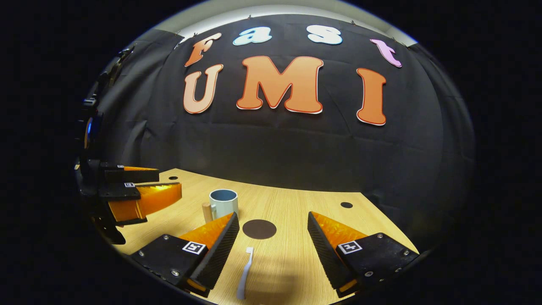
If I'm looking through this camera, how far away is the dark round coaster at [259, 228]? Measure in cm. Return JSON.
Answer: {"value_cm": 30.3}
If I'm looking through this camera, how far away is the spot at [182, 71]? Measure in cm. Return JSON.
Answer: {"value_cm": 52.8}
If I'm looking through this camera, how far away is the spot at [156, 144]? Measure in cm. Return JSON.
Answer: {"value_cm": 70.2}
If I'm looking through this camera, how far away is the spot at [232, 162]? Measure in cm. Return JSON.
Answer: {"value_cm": 59.6}
